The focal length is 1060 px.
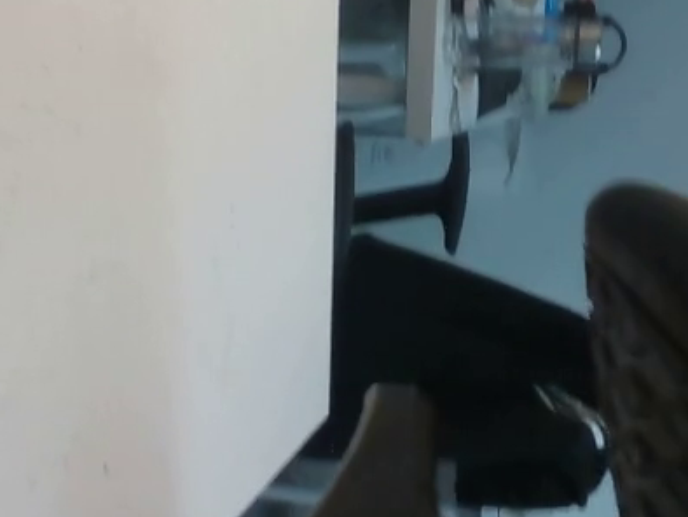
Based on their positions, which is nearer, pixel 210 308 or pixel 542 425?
pixel 210 308

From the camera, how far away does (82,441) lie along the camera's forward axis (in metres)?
0.440

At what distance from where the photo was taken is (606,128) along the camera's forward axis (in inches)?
100.33

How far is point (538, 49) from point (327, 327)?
640mm

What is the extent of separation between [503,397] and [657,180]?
1.234 meters

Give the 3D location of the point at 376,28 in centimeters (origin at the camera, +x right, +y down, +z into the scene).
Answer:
(7.1, -50.5, 232.4)

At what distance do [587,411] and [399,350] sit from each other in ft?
0.908

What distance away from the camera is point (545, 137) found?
8.470ft

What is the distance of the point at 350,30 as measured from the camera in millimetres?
2360

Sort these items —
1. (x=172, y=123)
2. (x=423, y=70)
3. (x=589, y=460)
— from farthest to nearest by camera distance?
(x=589, y=460) > (x=423, y=70) > (x=172, y=123)

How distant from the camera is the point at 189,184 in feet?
1.711

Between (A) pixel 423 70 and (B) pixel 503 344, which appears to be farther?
(B) pixel 503 344

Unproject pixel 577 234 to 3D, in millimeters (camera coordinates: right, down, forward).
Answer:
(573, -58, 2599)

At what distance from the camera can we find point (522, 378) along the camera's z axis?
1.499 metres

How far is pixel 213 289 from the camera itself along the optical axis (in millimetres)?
567

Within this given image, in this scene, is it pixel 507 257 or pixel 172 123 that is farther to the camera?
pixel 507 257

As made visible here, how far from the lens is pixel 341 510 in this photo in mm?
82

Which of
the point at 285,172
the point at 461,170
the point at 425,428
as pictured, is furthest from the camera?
the point at 461,170

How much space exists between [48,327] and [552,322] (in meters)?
1.215

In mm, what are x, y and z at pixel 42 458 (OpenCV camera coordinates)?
(-115, 77, 409)

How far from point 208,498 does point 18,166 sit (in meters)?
0.269

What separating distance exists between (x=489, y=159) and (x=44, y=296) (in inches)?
89.80

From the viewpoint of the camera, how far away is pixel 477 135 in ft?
8.569
